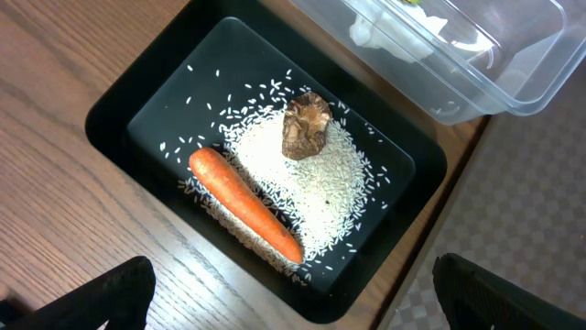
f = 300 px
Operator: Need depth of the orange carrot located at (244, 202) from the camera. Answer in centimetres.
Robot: around 25.9cm
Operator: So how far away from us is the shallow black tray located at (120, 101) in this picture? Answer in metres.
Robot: around 0.262m
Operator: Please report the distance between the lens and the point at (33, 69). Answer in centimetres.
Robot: around 28.3cm
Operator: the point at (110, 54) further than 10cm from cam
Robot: yes
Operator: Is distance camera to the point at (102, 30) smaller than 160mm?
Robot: no
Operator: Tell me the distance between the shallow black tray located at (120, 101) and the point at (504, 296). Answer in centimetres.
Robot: around 29.5cm
